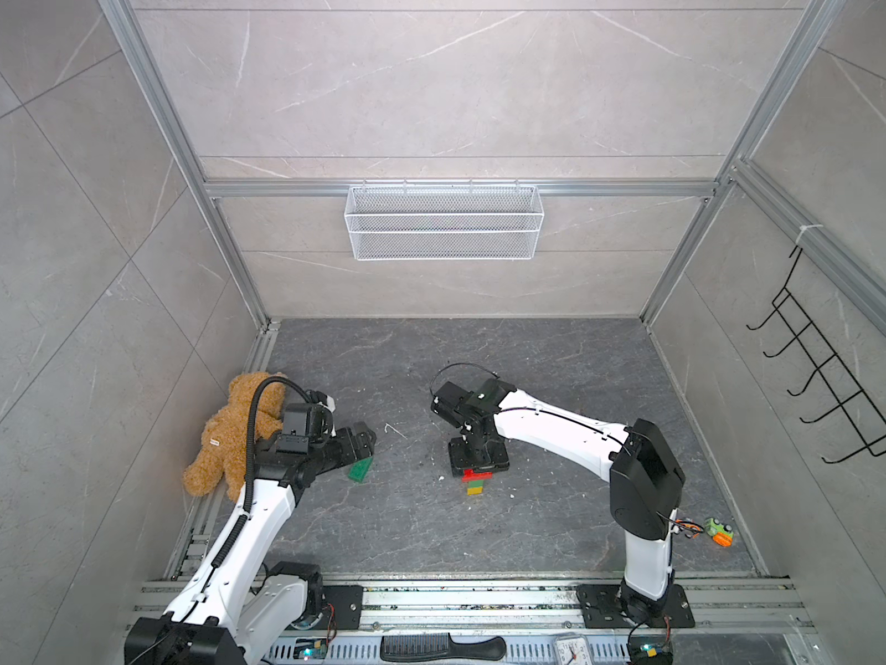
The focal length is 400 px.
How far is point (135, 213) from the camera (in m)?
0.748
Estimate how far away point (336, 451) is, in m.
0.717
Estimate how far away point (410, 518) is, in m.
0.860
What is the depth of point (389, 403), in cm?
104.1
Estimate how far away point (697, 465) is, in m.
0.944
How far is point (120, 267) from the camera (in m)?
0.718
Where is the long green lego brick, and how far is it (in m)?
(357, 470), 0.912 m
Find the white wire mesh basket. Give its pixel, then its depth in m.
(398, 227), 0.902 m
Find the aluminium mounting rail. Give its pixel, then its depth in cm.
(725, 607), 76.4 cm
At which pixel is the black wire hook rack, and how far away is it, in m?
(834, 411), 0.663 m
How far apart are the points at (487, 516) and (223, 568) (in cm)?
55.0
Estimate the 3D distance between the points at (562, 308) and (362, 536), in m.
0.854
